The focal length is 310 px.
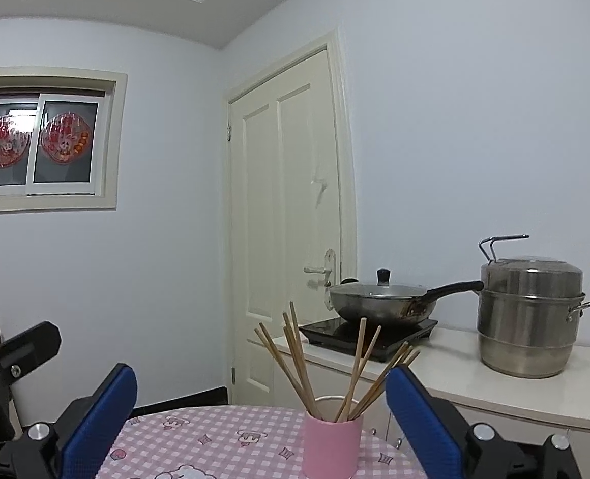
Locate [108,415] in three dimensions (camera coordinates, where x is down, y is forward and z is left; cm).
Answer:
(5.4, 7.4, 5.8)

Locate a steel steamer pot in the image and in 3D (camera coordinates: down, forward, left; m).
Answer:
(527,322), at (0.143, 0.485, -0.469)

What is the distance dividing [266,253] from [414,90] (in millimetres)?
1063

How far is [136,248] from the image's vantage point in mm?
1572

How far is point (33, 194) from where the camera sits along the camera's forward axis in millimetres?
1247

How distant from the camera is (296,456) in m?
0.401

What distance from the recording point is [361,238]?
1.217m

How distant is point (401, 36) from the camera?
1045mm

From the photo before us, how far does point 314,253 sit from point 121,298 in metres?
1.050

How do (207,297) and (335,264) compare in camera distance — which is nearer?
(335,264)

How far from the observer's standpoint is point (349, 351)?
2.368ft

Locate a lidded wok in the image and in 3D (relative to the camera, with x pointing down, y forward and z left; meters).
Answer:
(384, 301), at (0.145, 0.728, -0.218)

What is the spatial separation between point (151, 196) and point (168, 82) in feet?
2.580

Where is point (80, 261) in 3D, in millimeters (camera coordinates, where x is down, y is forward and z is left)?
(86, 1353, 1104)

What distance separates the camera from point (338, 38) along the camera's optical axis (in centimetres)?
127.1

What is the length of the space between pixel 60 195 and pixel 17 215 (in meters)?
0.267

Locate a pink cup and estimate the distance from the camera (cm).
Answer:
(332,447), 33.3 cm

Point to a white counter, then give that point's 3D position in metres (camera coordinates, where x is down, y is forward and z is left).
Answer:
[517,393], at (0.262, 0.424, -0.424)

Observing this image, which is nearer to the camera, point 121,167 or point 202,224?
point 121,167

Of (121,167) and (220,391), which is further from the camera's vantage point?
(220,391)

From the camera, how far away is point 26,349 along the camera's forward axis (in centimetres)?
9.3
